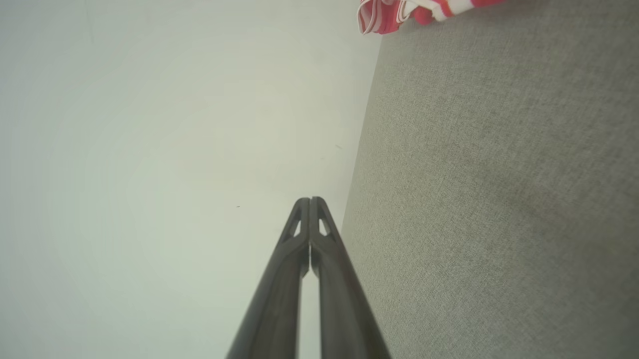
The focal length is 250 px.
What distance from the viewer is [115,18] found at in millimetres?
372

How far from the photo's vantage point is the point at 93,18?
1.200ft

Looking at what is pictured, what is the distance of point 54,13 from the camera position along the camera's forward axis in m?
0.338

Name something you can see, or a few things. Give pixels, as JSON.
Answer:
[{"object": "garment", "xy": [399, 12]}]
